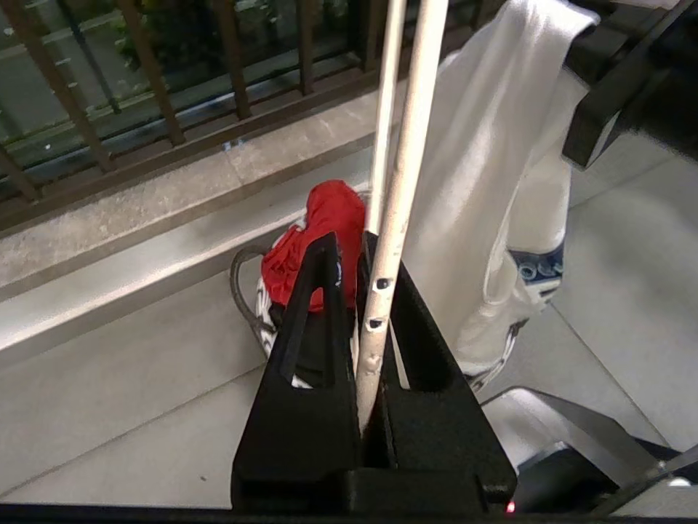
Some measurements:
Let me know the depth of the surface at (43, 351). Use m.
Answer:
about 0.96 m
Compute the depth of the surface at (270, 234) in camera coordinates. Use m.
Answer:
about 1.06 m
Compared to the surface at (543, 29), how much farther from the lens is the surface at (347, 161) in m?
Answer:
about 0.70 m
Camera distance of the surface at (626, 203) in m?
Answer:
about 1.20 m
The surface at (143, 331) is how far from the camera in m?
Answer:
about 1.00 m
